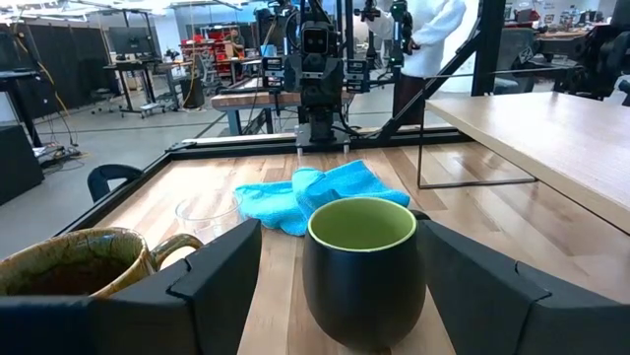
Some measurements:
[request] Find a green mug. Give the pixel, then the depth in m. Format: JSON
[reply] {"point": [363, 266], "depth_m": 0.218}
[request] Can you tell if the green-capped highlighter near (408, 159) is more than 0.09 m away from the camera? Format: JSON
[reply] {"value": null}
[request] The spot at pixel (514, 263) — depth, in m? Format: JSON
[reply] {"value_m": 0.071}
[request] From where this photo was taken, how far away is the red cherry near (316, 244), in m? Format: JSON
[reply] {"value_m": null}
